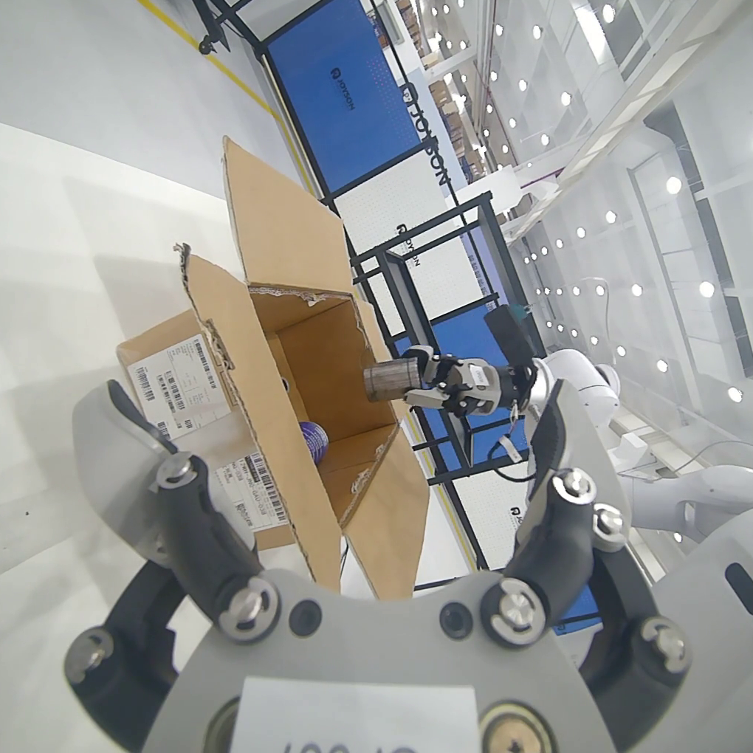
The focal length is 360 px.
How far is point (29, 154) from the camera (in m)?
0.308
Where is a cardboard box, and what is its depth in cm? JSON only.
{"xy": [303, 351], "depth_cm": 61.6}
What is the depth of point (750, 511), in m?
0.425
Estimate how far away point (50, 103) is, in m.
1.042
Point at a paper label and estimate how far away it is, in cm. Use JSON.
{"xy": [243, 480], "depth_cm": 31.9}
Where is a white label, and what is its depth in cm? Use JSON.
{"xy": [178, 388], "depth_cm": 31.7}
